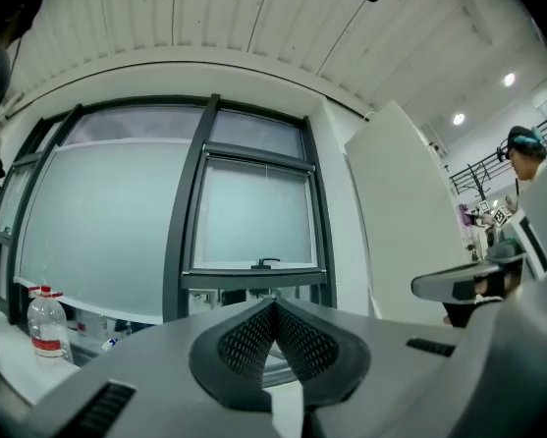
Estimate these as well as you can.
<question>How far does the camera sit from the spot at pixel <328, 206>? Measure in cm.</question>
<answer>Roughly 103 centimetres.</answer>
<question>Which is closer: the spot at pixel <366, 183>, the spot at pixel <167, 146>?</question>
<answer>The spot at pixel <366, 183>.</answer>
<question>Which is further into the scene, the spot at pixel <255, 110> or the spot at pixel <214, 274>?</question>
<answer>The spot at pixel <255, 110>.</answer>
